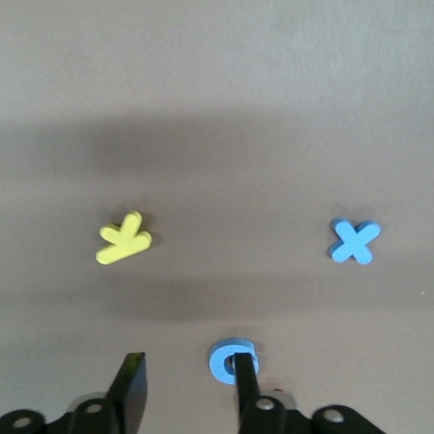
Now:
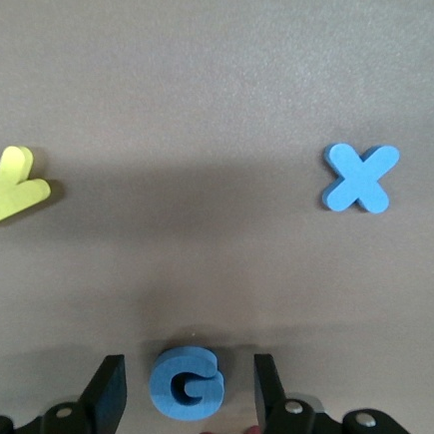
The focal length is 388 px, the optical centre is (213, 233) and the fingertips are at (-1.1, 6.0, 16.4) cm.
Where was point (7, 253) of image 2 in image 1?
[122, 278]
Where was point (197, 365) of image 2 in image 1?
[241, 351]
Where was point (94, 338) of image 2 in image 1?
[175, 330]
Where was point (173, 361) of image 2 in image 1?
[226, 347]
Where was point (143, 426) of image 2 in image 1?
[204, 388]
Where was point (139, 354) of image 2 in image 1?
[204, 341]
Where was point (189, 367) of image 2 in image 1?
[236, 352]
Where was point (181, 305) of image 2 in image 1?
[231, 312]
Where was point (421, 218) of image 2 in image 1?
[393, 267]
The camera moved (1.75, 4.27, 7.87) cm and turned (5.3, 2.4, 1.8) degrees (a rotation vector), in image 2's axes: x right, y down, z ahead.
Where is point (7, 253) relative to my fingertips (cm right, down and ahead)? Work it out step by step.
In image 1: (122, 278)
Lens distortion: small
With the camera's turn undone = (122, 278) rotated by (-5.3, -2.4, -1.8) degrees = (105, 319)
Disparity in x = 105 - 7 = 98 px
Pixels from centre = 105 - 213 = -108 px
Depth = (focal length * move right - pixels from centre * move ahead) / disparity = (388 * 1.75 - (-108) * 7.87) / 98 = (679 - (-849.96)) / 98 = 1528.96 / 98 = 15.6 cm
Right of the camera = (x - centre x) * depth / focal length = (7 - 213) * 15.6 / 388 = -8.3 cm
Down from the camera = (y - centre y) * depth / focal length = (253 - 233) * 15.6 / 388 = 0.8 cm
From the fingertips = (right, down, depth) - fingertips = (-8.3, 0.8, 15.6) - (-1.1, 6.0, 16.4) = (-7.2, -5.2, -0.8) cm
Between the fingers? no
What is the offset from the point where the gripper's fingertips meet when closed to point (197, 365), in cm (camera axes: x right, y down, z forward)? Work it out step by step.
In image 1: (241, 351)
Lens distortion: small
With the camera's turn undone = (241, 351) rotated by (-5.3, -2.4, -1.8) degrees = (230, 390)
Disparity in x = 230 - 197 = 33 px
Pixels from centre = 230 - 213 = 17 px
Depth = (focal length * move right - pixels from centre * move ahead) / disparity = (388 * 1.75 - 17 * 7.87) / 33 = (679 - 133.79) / 33 = 545.21 / 33 = 16.5 cm
Right of the camera = (x - centre x) * depth / focal length = (197 - 213) * 16.5 / 388 = -0.7 cm
Down from the camera = (y - centre y) * depth / focal length = (365 - 233) * 16.5 / 388 = 5.6 cm
From the fingertips = (right, down, depth) - fingertips = (-0.7, 5.6, 16.5) - (-1.1, 6.0, 16.4) = (0.4, -0.4, 0.1) cm
Between the fingers? yes
